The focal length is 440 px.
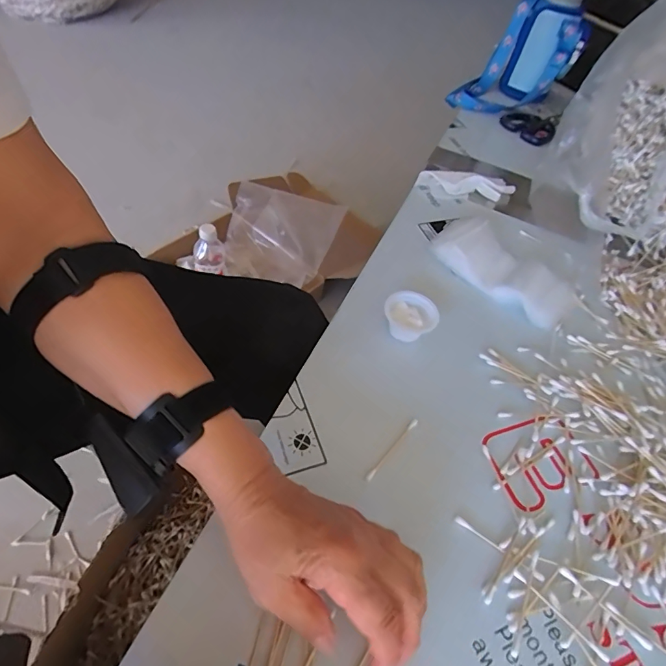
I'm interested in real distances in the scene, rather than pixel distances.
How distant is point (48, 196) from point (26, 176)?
0.02 m

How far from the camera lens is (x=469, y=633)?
299mm

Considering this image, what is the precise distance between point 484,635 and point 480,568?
41 millimetres

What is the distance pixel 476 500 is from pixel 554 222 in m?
0.43

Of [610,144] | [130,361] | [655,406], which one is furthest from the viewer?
[610,144]

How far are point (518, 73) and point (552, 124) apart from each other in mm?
141

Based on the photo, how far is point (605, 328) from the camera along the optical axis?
485mm

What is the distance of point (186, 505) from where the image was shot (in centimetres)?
71.5

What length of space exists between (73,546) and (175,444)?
0.58 m

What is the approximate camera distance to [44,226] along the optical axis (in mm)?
247

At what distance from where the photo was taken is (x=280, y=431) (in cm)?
36.8

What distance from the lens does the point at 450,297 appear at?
0.50 meters

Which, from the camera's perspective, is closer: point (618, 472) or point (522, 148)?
point (618, 472)

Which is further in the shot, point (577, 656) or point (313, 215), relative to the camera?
point (313, 215)

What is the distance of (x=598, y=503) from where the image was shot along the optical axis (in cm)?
36.3

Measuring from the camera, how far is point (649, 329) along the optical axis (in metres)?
0.48

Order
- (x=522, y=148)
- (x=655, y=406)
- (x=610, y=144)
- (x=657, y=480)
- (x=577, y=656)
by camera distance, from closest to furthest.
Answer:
1. (x=577, y=656)
2. (x=657, y=480)
3. (x=655, y=406)
4. (x=610, y=144)
5. (x=522, y=148)

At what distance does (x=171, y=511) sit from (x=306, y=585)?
1.745 ft

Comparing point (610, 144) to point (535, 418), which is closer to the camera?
point (535, 418)

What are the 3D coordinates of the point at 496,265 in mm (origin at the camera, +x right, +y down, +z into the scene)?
(201, -83, 538)

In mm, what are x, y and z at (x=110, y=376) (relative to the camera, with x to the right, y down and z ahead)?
(-136, 26, 267)

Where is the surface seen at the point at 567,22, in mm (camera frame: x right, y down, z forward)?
(390, -518, 728)

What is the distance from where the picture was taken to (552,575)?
1.060 ft
